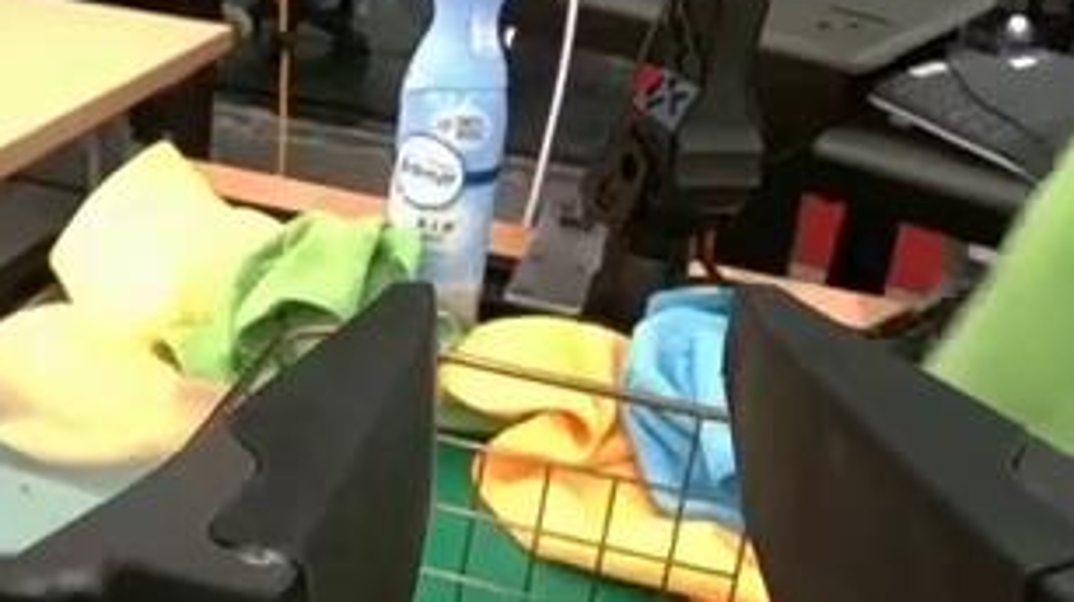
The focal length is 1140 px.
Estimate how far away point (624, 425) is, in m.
0.590
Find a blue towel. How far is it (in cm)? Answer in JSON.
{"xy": [673, 358], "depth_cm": 60.4}
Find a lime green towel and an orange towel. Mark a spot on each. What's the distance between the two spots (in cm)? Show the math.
Lime green towel: at (334, 257), depth ≈ 57.3 cm
Orange towel: at (557, 474), depth ≈ 55.7 cm
Gap across the image ≈ 15.3 cm
Depth gap = 57.3 − 55.7 = 1.6 cm
Straight-line distance = √(gap across the image² + depth gap²) = √(15.3² + 1.6²) = 15.4 cm
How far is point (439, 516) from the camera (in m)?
0.536
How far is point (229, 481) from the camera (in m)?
0.067
